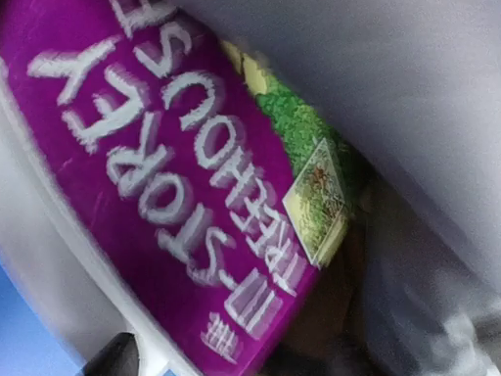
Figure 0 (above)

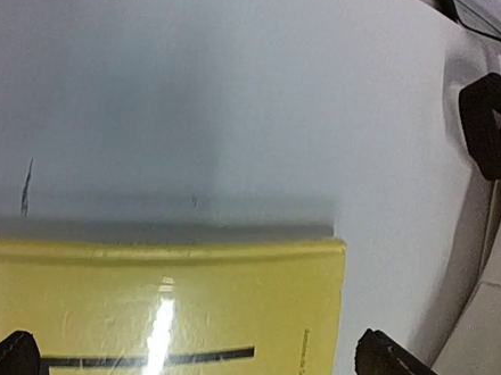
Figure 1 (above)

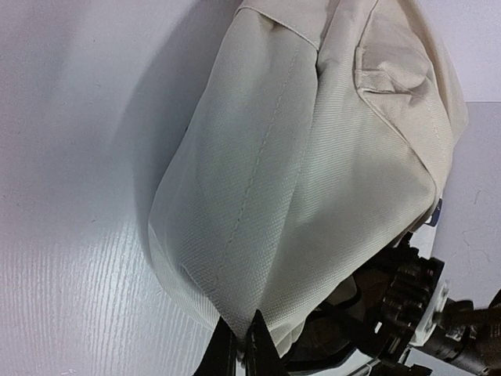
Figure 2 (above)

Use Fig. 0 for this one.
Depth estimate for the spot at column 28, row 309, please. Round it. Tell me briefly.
The spot at column 28, row 309 sits about 12 centimetres away.
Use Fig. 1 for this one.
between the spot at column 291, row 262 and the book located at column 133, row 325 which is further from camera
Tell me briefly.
The spot at column 291, row 262, by depth.
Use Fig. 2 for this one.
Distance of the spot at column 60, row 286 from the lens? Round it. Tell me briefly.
It's roughly 14 centimetres from the lens.
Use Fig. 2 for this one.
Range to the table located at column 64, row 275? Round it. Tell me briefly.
Maybe 14 centimetres.
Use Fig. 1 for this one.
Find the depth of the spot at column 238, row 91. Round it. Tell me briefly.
About 20 centimetres.
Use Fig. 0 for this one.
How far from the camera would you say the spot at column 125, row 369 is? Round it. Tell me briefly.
Maybe 8 centimetres.
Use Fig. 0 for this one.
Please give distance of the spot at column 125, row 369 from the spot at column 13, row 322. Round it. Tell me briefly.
Estimated: 8 centimetres.
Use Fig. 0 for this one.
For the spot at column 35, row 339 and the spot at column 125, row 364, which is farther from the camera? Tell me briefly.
The spot at column 35, row 339 is further away.
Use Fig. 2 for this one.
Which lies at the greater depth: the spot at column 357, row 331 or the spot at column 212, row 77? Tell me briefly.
The spot at column 357, row 331 lies farther out.
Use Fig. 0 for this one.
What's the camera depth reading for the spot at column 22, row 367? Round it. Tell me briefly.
Somewhere near 11 centimetres.
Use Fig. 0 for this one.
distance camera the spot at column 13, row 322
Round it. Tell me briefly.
Looks like 11 centimetres.
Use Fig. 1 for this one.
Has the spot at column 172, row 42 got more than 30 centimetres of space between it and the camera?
No
